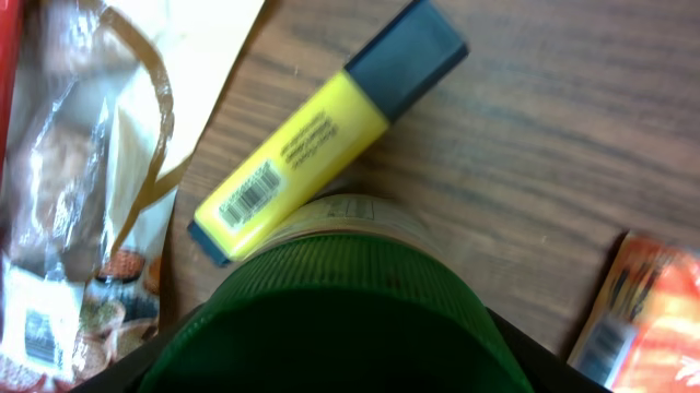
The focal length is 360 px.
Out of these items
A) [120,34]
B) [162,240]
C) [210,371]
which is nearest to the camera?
[210,371]

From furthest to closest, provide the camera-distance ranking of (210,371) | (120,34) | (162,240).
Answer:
(162,240), (120,34), (210,371)

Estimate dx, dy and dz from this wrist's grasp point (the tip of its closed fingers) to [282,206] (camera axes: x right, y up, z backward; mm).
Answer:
(-22, 31, -26)

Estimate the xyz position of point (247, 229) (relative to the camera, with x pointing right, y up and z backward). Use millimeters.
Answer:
(-35, -12, -124)

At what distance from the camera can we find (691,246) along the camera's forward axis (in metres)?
0.12

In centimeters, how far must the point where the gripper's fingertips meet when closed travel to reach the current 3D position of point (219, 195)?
6.4

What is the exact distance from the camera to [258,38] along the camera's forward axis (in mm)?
130

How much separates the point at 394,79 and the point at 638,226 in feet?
0.32

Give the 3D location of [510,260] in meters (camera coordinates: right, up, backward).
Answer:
(0.059, -0.024, -0.128)

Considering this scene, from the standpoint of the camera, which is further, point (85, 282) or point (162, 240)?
point (162, 240)

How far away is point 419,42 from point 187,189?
4.07 inches

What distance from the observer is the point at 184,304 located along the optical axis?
0.15 metres

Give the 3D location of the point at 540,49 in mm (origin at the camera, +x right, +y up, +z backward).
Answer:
(64, 48, -117)

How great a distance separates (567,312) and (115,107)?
0.577 feet

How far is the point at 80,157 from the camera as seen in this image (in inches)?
4.69

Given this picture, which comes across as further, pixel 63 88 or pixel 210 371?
pixel 63 88

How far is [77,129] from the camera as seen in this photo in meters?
0.12

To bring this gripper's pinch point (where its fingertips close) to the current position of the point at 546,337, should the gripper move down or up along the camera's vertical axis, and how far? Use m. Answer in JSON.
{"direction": "down", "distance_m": 0.018}

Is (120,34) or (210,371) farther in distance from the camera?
(120,34)

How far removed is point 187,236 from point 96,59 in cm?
7.1

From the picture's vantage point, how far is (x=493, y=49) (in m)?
0.12

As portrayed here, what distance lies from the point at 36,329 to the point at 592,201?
0.20m

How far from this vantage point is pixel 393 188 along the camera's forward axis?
13.1 cm

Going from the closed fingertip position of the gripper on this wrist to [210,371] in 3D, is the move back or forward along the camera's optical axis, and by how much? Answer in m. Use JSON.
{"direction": "back", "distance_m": 0.037}

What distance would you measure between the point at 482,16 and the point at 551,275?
94 millimetres

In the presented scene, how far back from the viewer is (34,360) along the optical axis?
12.5cm

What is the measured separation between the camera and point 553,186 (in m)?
0.12
